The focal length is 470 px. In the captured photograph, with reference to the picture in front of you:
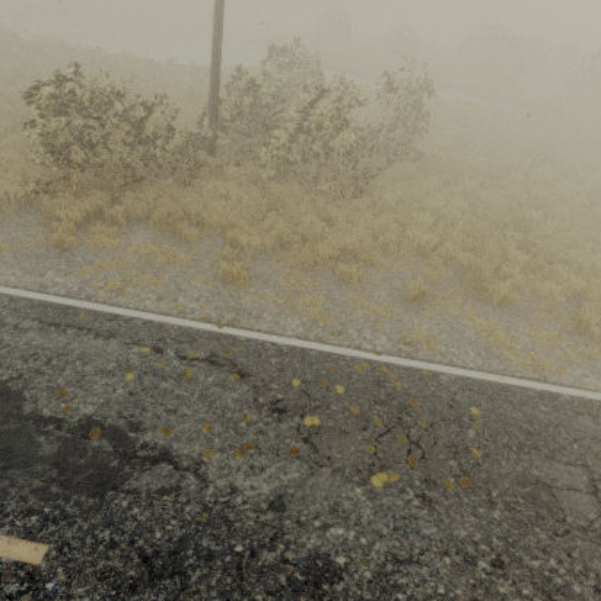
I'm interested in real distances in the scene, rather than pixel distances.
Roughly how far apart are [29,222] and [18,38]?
20.9m

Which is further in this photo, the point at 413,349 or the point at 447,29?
the point at 447,29

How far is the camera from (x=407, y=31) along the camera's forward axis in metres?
30.1

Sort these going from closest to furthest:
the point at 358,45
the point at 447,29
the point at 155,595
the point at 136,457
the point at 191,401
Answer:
the point at 155,595 < the point at 136,457 < the point at 191,401 < the point at 358,45 < the point at 447,29

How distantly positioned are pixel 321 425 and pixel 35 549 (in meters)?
3.30

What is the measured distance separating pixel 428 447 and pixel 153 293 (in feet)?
16.7

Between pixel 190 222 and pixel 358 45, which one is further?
pixel 358 45

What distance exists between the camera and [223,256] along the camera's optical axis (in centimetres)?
932

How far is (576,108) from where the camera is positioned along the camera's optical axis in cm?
2399

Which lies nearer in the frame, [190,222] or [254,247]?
[254,247]

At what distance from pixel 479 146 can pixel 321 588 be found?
54.6 ft

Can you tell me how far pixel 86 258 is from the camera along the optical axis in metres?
8.84

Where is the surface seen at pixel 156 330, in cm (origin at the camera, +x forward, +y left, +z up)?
(730, 225, -43)

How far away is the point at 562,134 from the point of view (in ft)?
61.1

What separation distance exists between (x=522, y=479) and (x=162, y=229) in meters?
7.93

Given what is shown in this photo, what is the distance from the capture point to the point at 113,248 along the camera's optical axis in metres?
9.22

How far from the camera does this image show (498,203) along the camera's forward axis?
1261 centimetres

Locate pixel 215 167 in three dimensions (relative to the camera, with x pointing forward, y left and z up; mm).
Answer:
(12792, 2422, 3808)

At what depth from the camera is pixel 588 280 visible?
10.3m

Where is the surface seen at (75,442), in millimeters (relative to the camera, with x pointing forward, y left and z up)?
(5544, 2630, -1622)

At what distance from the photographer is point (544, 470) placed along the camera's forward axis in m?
6.13

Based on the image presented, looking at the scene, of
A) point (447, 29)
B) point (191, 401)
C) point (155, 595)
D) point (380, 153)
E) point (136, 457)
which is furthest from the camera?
point (447, 29)

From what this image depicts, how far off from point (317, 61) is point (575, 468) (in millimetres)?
14381
